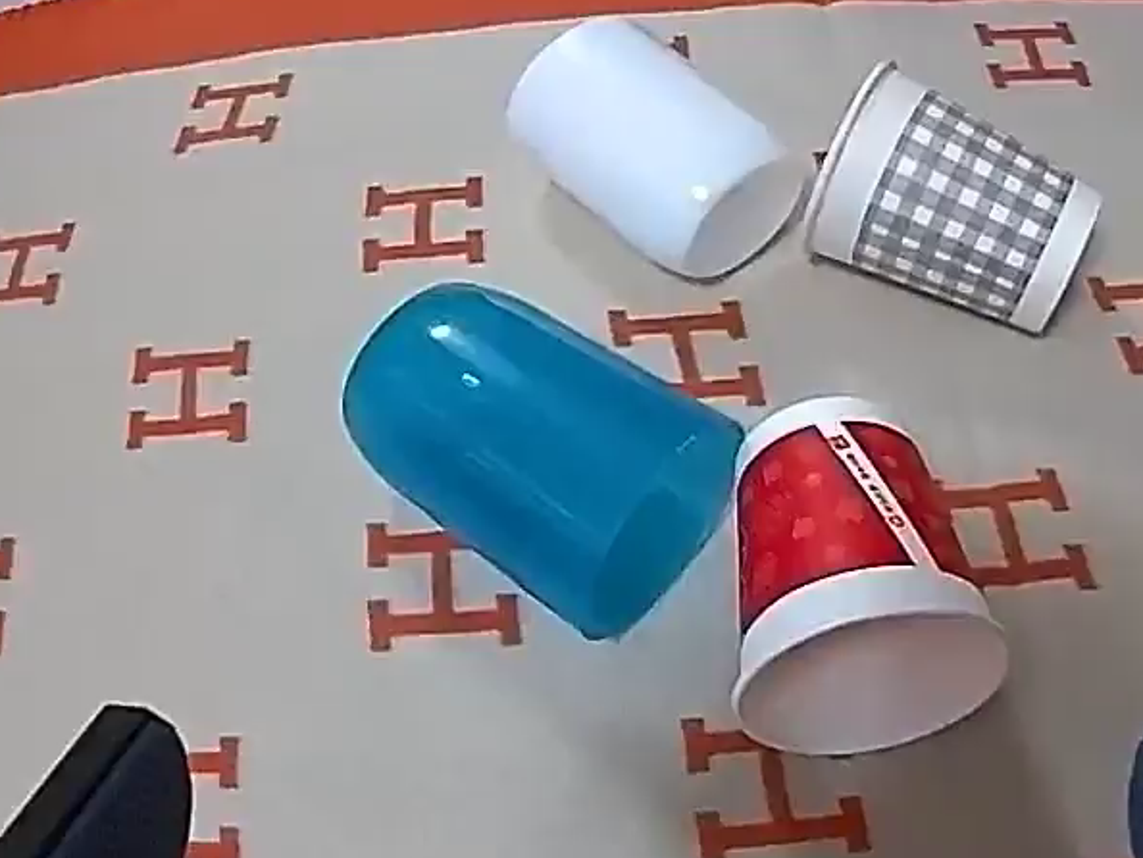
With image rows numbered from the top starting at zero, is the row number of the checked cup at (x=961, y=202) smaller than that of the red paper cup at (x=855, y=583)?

Yes

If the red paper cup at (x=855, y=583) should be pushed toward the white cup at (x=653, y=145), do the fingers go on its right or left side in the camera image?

Right

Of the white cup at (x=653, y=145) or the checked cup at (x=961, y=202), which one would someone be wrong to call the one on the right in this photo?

The white cup

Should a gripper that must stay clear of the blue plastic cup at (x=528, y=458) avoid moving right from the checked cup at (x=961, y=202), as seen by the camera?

No

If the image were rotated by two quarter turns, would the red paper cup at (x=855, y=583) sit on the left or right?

Left

